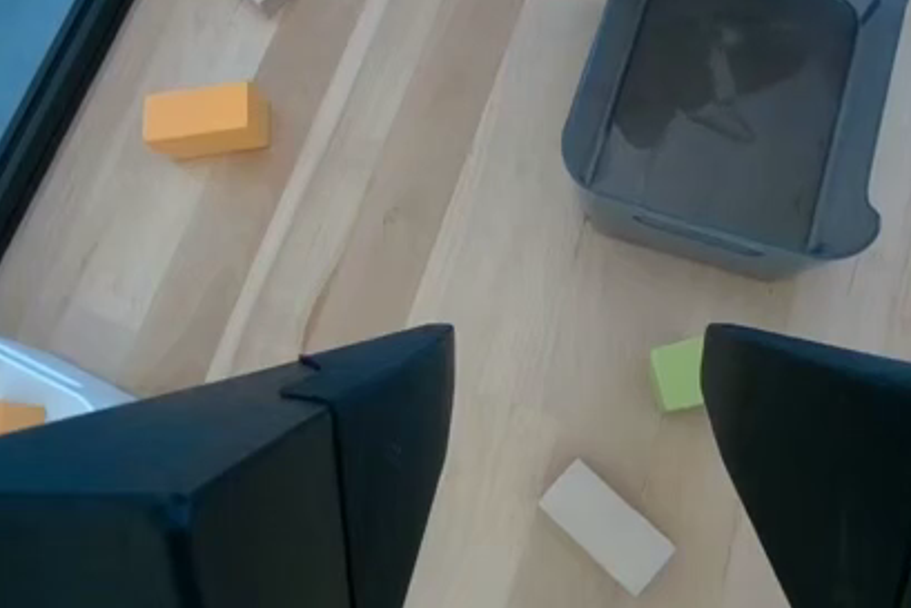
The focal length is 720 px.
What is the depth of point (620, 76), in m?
0.41
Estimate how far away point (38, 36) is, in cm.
145.4
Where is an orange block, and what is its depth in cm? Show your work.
Position in the image: (208, 121)
Edge pixels: (142, 129), (268, 113)
Size in the image = √((268 - 142)² + (129 - 113)²) = 127 px
Real size ≈ 6.9 cm
Distance from the camera = focal length × real size / size in the image = 720 × 6.9 / 127 = 39.1 cm
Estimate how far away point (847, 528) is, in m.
0.07
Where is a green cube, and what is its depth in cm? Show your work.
Position in the image: (673, 357)
Edge pixels: (677, 344), (677, 410)
Size in the image = 410 - 344 = 66 px
Real size ≈ 3.1 cm
Distance from the camera = focal length × real size / size in the image = 720 × 3.1 / 66 = 33.8 cm
